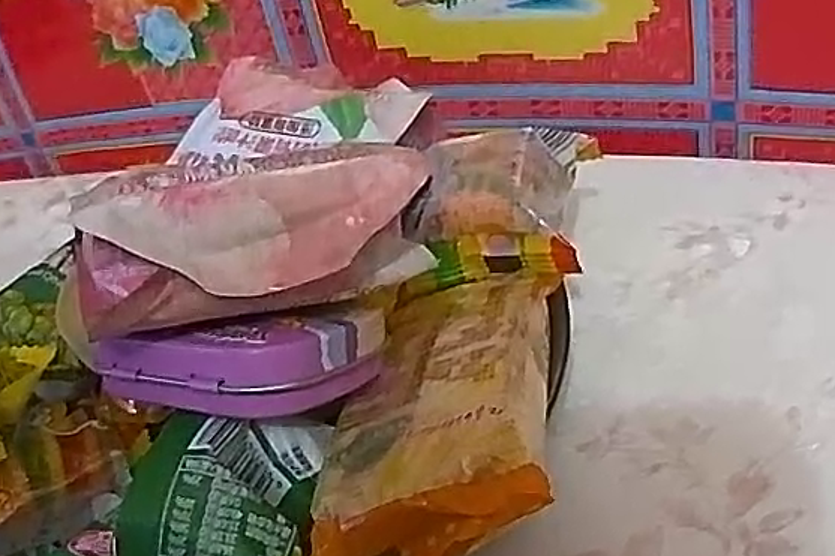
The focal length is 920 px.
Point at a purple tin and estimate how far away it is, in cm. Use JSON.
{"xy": [234, 363], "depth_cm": 17.2}
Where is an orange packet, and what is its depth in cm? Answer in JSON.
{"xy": [451, 430], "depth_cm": 16.2}
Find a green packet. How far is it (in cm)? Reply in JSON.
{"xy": [197, 543], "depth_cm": 16.8}
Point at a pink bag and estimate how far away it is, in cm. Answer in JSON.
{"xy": [257, 228], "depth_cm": 16.5}
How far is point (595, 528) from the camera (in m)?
0.19
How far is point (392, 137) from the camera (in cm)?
24.3
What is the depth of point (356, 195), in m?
0.17
